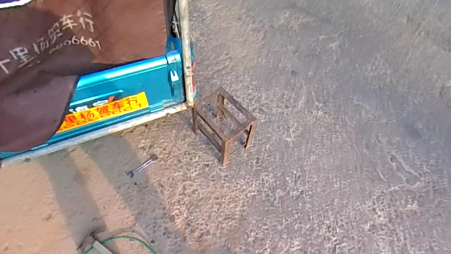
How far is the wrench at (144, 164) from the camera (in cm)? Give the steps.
Opposite edges: (128, 175), (157, 155)
True size parallel to the image plane ~ 19.5 cm
Size in the image = sqrt((157 - 128)**2 + (175 - 155)**2) = 35 px
Focal length ~ 260 px
Distance from the camera = focal length * true size / size in the image = 260 * 19.5 / 35 = 144.9 cm
